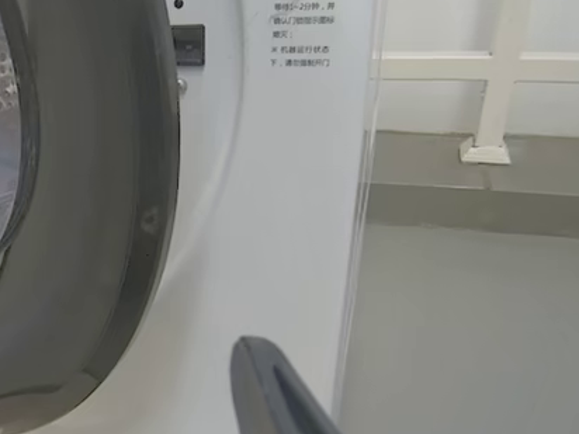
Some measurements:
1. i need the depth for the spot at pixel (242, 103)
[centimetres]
Approximately 36.2 centimetres.
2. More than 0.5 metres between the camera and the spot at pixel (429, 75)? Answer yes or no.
yes
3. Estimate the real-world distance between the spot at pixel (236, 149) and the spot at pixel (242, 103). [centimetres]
I get 2.5 centimetres.
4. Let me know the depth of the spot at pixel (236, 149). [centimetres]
The spot at pixel (236, 149) sits about 37.3 centimetres away.
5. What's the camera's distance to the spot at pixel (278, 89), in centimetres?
Around 35.5 centimetres.
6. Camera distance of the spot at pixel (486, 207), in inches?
The camera is 45.8 inches from the spot at pixel (486, 207).
